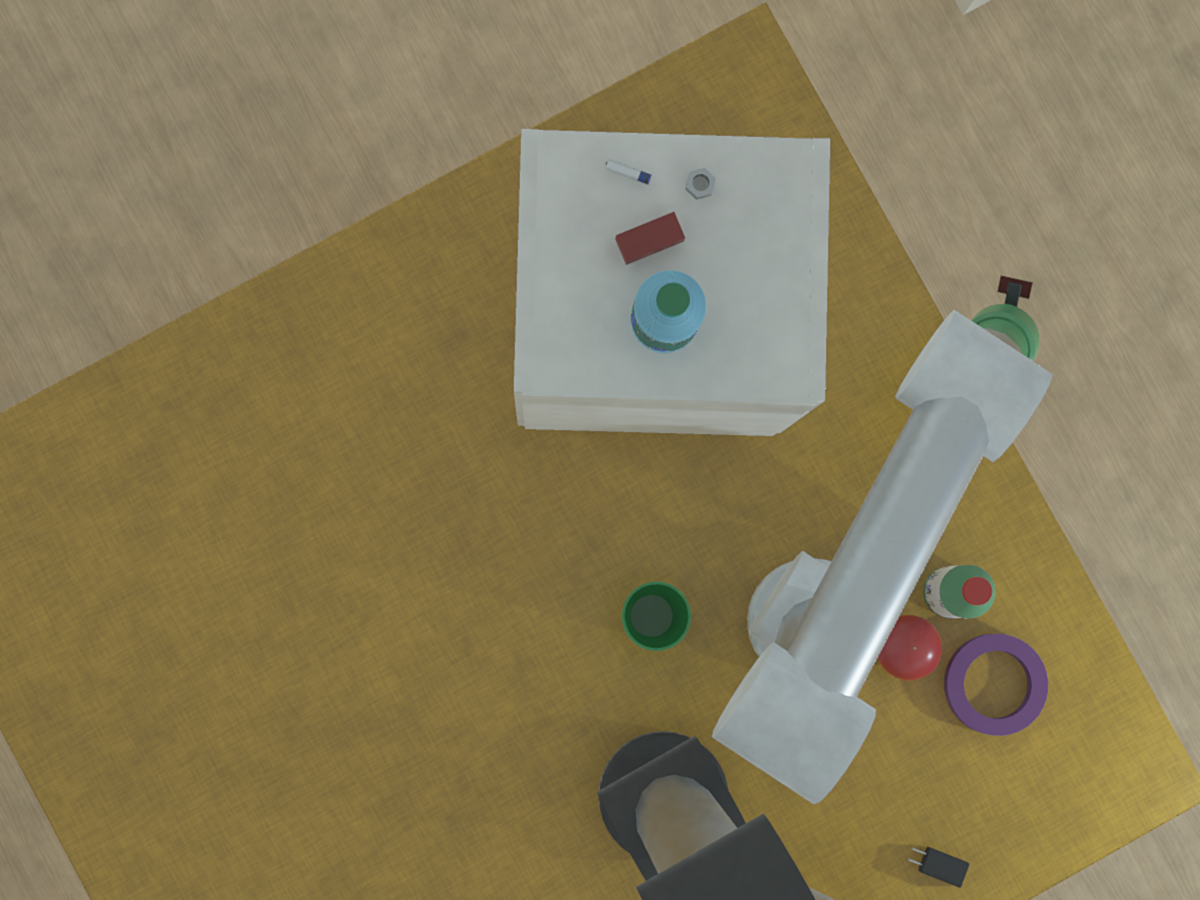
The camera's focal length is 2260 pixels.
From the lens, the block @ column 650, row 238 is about 7.0ft away.
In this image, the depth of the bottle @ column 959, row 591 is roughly 7.9ft.
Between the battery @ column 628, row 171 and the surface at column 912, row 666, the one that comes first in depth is the battery @ column 628, row 171.
